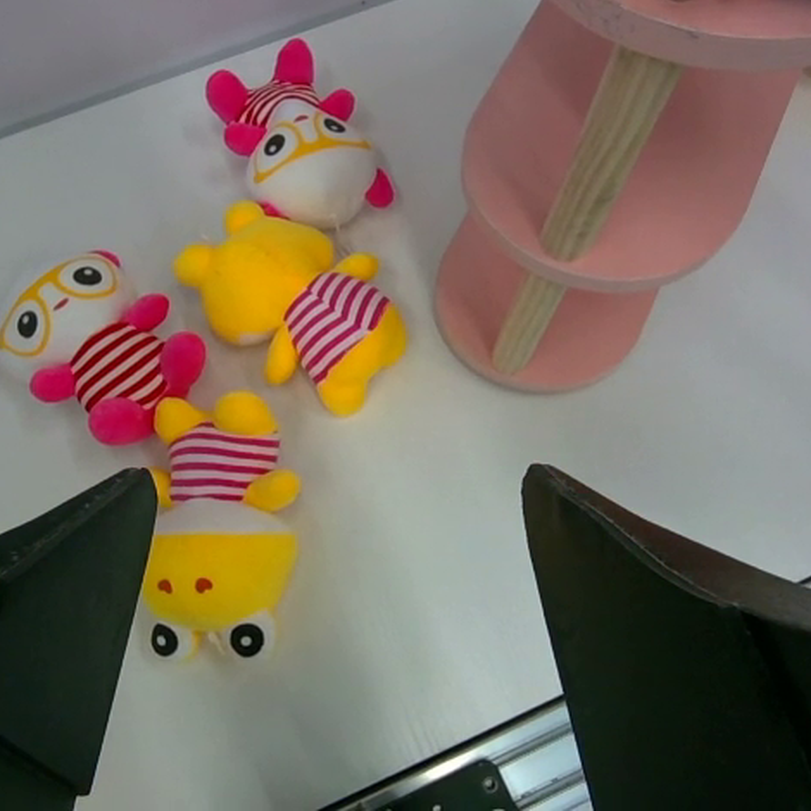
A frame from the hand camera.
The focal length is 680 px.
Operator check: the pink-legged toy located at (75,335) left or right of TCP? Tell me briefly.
Left, judging by the image.

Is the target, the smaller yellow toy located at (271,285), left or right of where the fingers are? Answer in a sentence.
Pretty sure it's left.

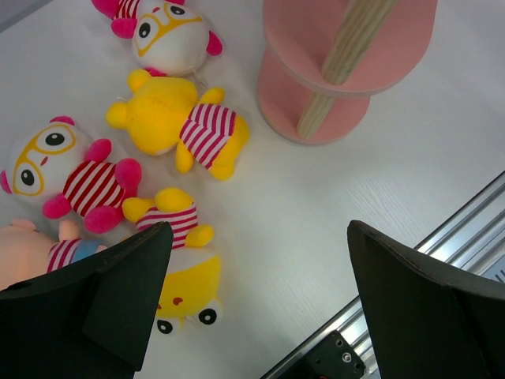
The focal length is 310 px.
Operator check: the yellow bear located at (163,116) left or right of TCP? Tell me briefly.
Left, judging by the image.

